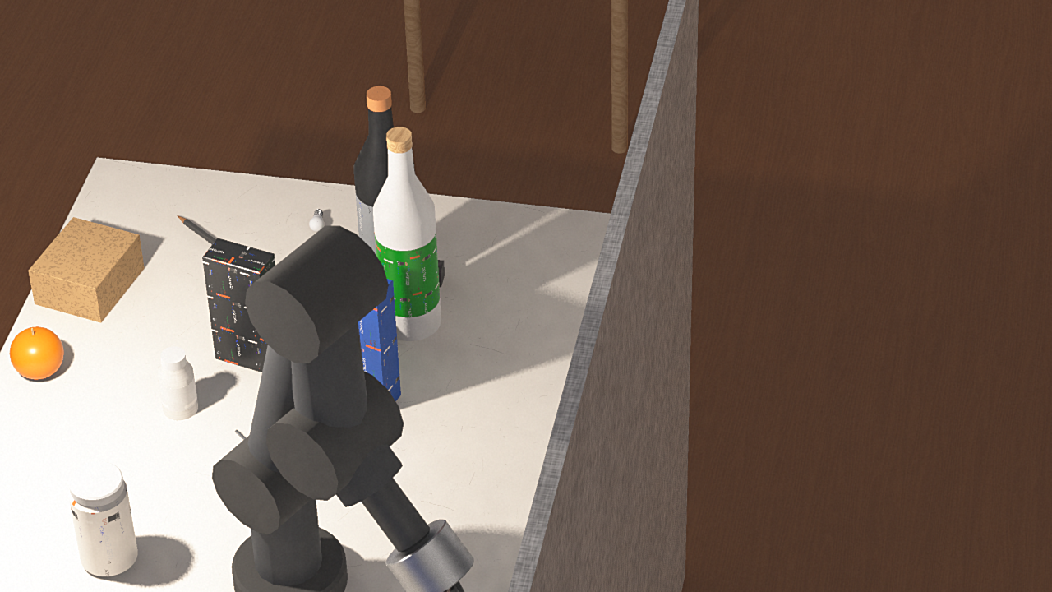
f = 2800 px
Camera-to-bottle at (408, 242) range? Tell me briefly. Roughly 3.43 m from the viewpoint.
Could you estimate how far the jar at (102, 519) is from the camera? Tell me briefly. 3.17 m.
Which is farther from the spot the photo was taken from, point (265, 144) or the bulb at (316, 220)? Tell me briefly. It would be point (265, 144).
